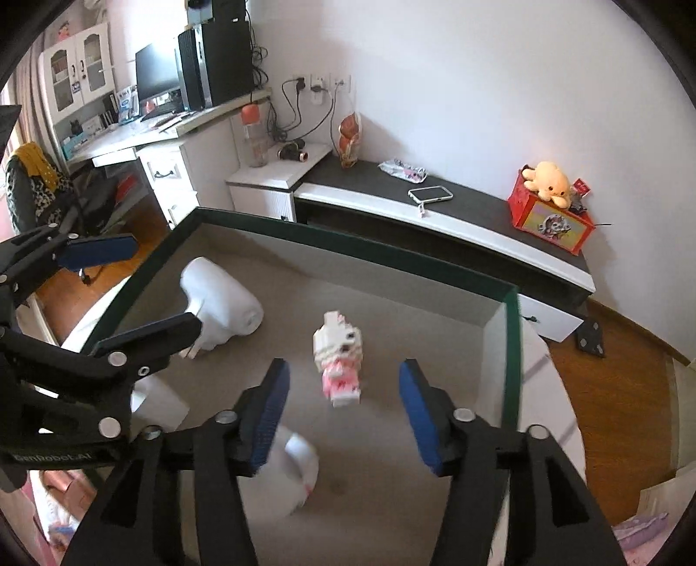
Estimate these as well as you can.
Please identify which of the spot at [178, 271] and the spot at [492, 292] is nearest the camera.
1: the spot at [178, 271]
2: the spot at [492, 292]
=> 2
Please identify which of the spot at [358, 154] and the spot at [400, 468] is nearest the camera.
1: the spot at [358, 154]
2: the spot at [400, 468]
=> 2
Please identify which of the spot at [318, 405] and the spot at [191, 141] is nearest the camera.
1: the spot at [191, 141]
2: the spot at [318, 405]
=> 2
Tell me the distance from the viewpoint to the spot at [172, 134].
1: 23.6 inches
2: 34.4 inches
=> 1
